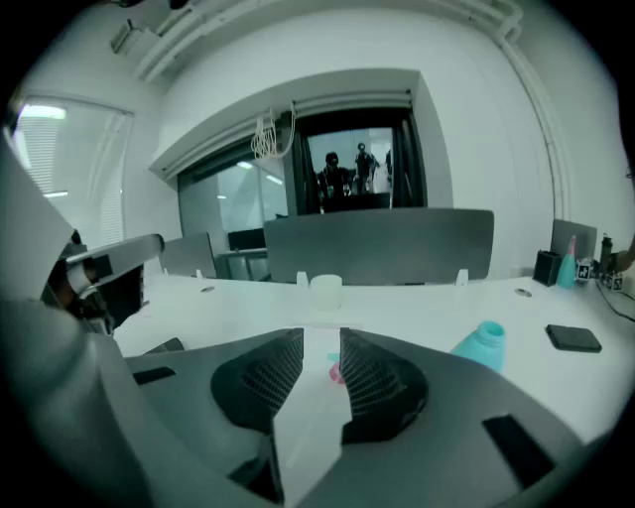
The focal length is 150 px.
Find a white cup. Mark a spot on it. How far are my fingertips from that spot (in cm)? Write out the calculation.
Where the fingertips would meet: pixel (309, 326), depth ≈ 10.7 cm
White cup: pixel (327, 290), depth ≈ 34.7 cm
Forward = object depth − fingertip depth = 34.7 − 10.7 = 24.0 cm
Right of the fingertips ≈ 2.8 cm
Down from the fingertips ≈ 2.8 cm
Straight-line distance = √(forward² + right² + down²) = √(24.0² + 2.8² + 2.8²) = 24.3 cm
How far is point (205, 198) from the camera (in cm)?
129.0
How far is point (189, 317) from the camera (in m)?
0.360
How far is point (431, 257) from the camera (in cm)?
39.7
